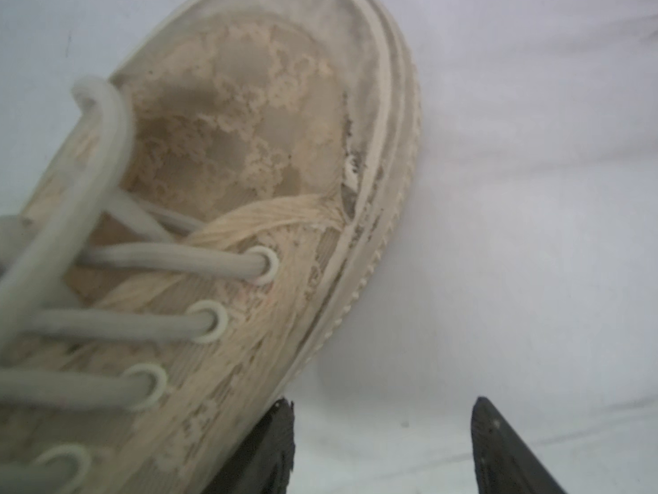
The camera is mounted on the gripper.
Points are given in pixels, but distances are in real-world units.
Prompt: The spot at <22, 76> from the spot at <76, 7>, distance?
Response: 1.4 in

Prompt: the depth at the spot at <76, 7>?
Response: 5.7 in

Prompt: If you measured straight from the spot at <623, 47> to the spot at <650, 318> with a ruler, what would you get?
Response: 4.1 in

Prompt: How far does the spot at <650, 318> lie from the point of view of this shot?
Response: 3.8 in

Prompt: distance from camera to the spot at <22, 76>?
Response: 5.6 in

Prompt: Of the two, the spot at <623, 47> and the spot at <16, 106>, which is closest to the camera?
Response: the spot at <623, 47>

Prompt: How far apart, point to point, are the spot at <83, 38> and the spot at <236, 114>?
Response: 3.7 in

